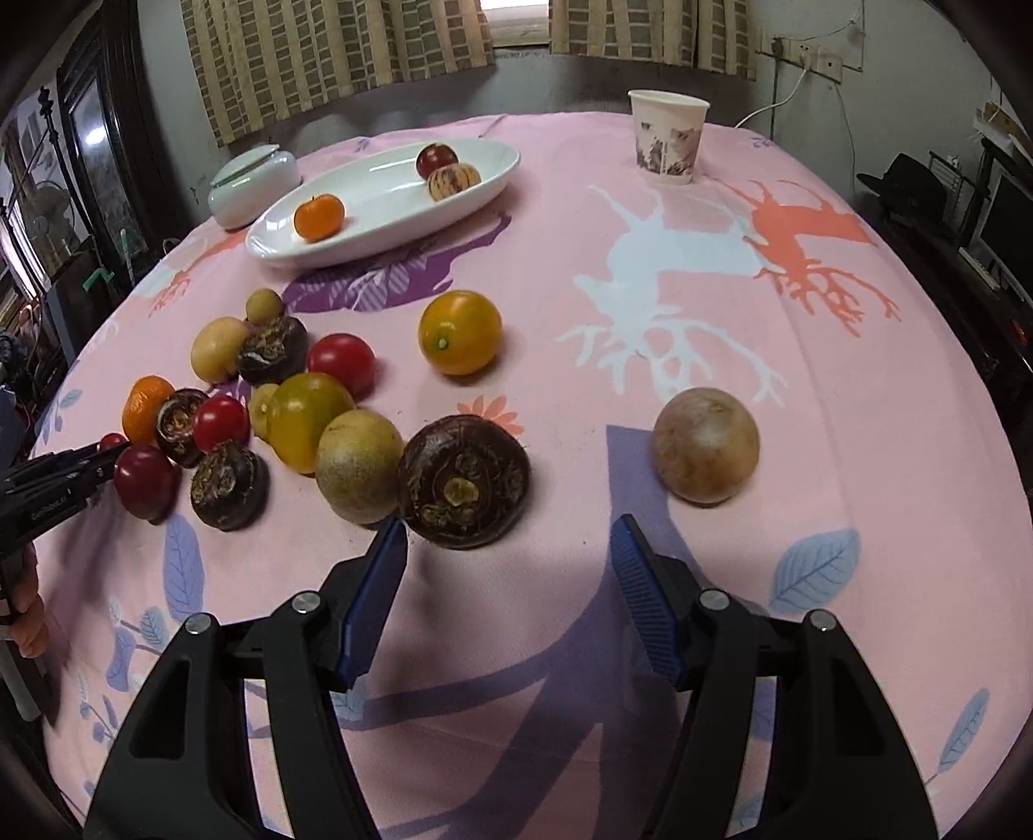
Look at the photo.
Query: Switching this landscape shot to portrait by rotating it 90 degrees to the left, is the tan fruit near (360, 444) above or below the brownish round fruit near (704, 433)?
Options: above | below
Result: below
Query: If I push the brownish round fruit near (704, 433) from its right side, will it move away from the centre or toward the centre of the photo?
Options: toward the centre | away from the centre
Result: toward the centre
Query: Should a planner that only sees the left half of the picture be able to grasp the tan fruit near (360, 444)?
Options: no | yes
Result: yes
